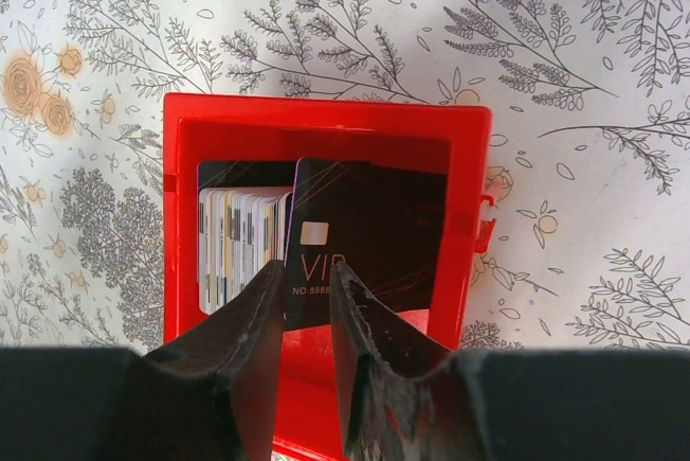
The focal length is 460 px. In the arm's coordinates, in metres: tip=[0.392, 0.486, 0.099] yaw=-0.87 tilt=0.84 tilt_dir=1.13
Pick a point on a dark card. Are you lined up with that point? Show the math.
Dark card: at (368, 209)
Going straight down, the gripper lands at: (334, 253)
Error right in the image ≈ 0.010 m
Error up in the image ≈ 0.015 m
Image right, in the arm's axes = (cos(yaw), sin(yaw)) = (cos(-0.87), sin(-0.87)) = (0.645, -0.764)
Image up, in the arm's axes = (-sin(yaw), cos(yaw)) = (0.764, 0.645)
Move = error right × image right + error up × image up = 0.010 × (0.645, -0.764) + 0.015 × (0.764, 0.645) = (0.018, 0.002) m
Goal = tip + move = (0.392, 0.486) + (0.018, 0.002) = (0.410, 0.488) m
Distance to move = √(0.018² + 0.002²) = 0.018 m
Lined up (within 0.02 m)? 0.018 < 0.02, so yes
